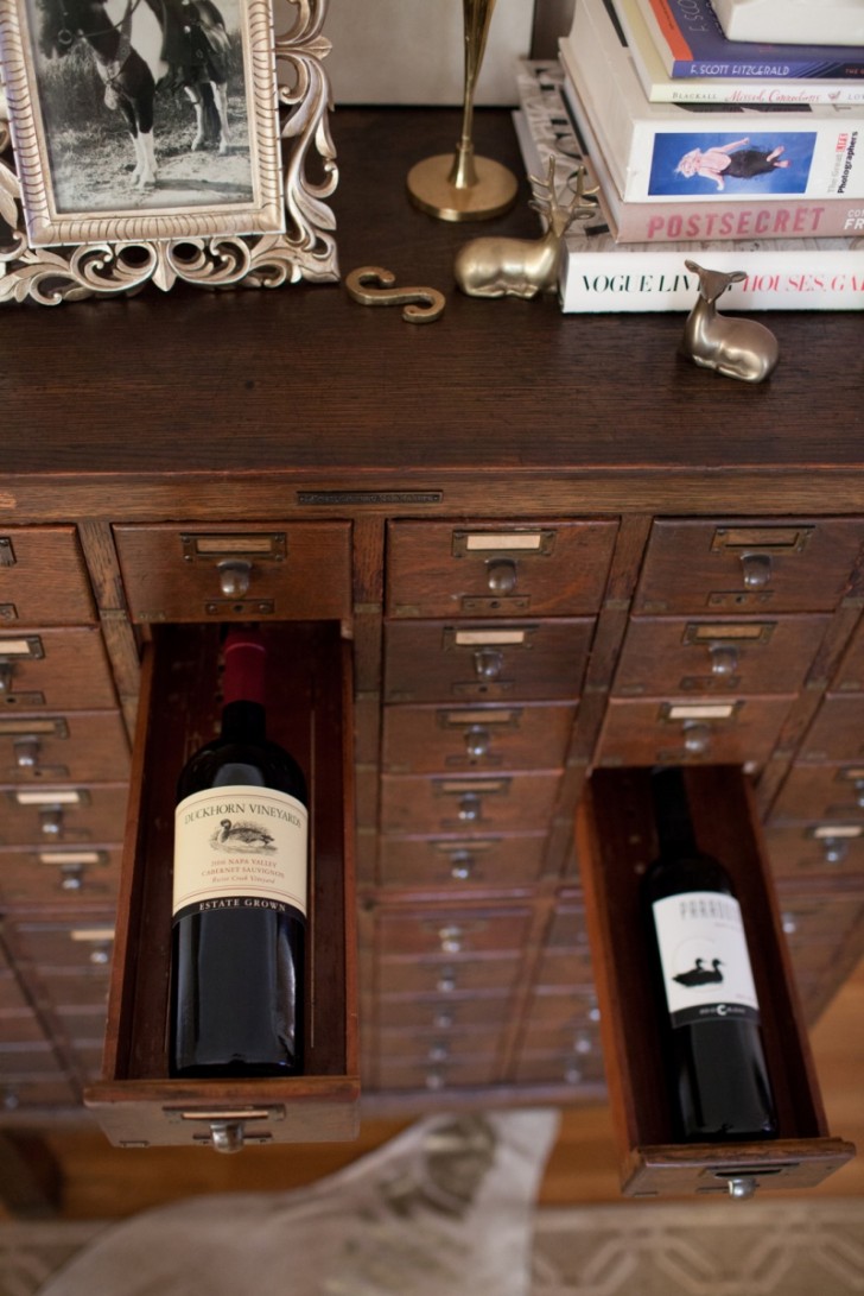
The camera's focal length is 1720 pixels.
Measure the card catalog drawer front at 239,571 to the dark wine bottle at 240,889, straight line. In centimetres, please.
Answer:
20.4 centimetres
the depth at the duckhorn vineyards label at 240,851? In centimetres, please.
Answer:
102.0 centimetres
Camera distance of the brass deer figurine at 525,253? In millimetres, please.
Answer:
1126 millimetres
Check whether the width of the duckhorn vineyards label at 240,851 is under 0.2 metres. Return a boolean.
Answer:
true
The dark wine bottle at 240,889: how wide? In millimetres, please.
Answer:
78 millimetres
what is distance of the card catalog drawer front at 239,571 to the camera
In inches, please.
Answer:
42.8 inches
